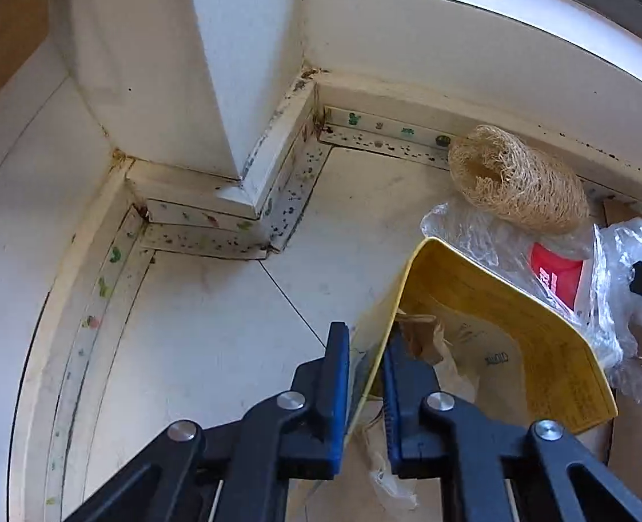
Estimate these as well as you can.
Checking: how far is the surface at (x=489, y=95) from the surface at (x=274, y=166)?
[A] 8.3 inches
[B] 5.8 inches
[B]
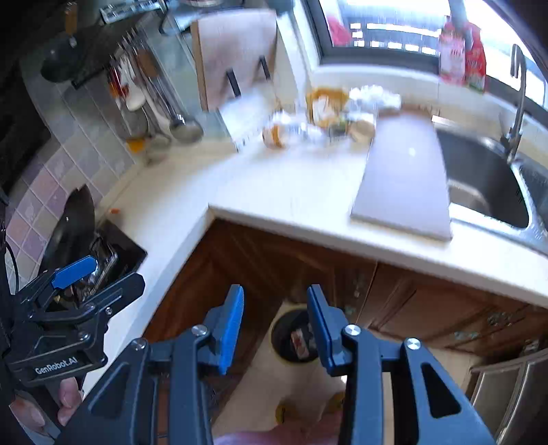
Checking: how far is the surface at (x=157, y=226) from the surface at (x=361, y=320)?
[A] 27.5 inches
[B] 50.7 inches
[A]
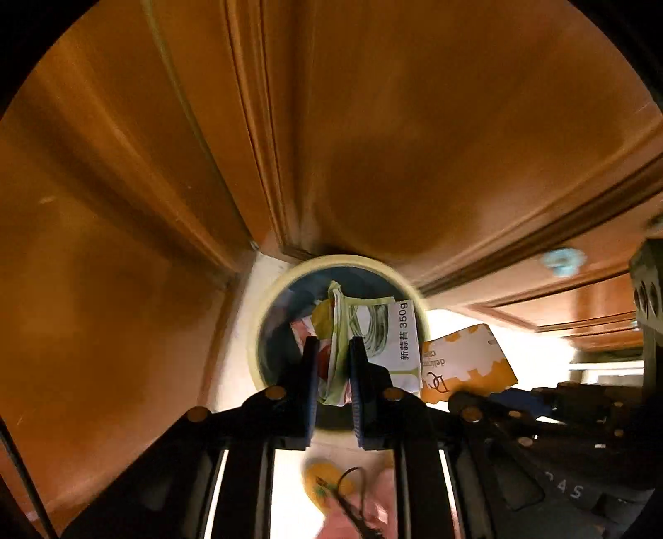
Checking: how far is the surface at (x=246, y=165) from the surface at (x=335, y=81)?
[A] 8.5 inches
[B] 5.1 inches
[B]
